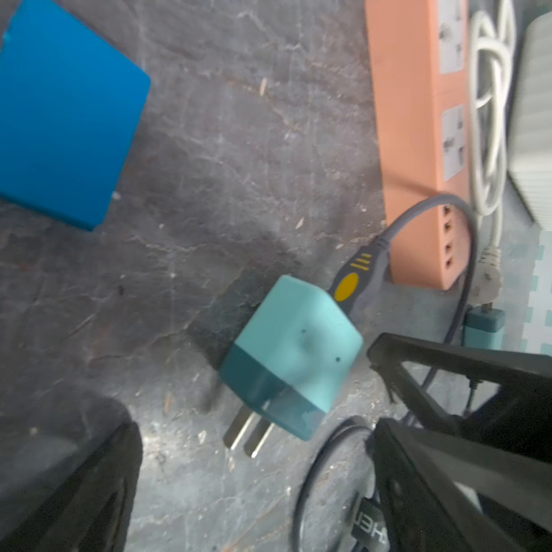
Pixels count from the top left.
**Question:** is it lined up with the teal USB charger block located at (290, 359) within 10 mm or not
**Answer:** Nope.

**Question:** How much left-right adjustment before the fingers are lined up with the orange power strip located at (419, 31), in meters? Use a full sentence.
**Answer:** The side-to-side move that centers the gripper on the orange power strip located at (419, 31) is 0.077 m to the right.

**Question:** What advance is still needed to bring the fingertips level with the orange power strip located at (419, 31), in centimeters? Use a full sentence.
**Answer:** To be level with the orange power strip located at (419, 31), the gripper must still advance 11.0 cm.

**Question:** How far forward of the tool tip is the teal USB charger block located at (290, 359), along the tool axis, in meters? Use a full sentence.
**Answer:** Depth-wise, along the approach, the teal USB charger block located at (290, 359) lies in front of the fingers by 0.017 m.

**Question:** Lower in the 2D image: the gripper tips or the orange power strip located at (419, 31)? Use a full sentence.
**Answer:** In the 2D image, the gripper tips appear lower than the orange power strip located at (419, 31).

